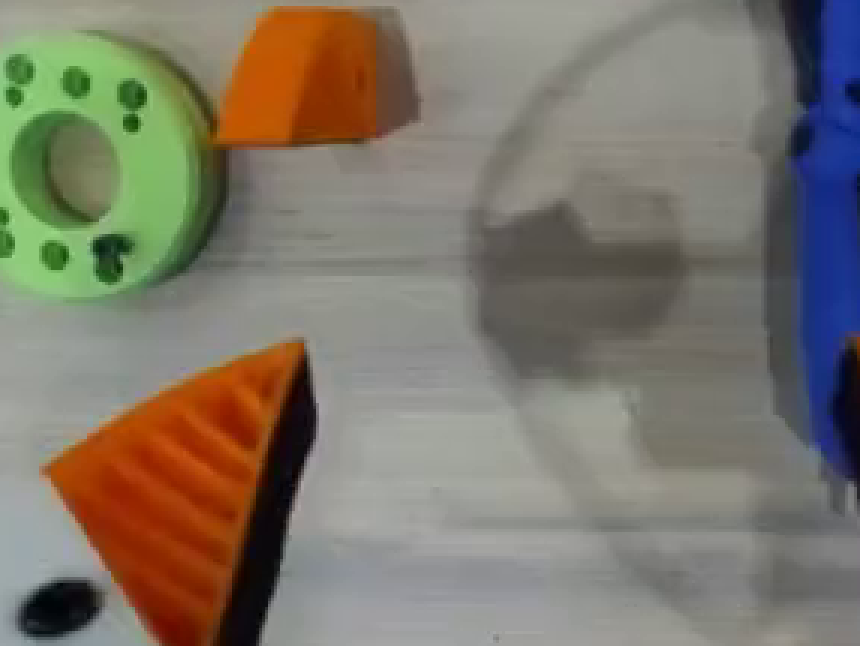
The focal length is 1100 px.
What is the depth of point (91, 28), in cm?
36.9
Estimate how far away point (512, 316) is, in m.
0.372
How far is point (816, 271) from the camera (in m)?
0.324
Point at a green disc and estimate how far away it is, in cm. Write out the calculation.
Pixel: (52, 79)
Opposite edges: (40, 38), (114, 292)
Size in the image = sqrt((114 - 40)^2 + (292 - 38)^2) = 265 px
Real size ≈ 8.4 cm
Distance from the camera = focal length * real size / size in the image = 1100 * 8.4 / 265 = 34.9 cm
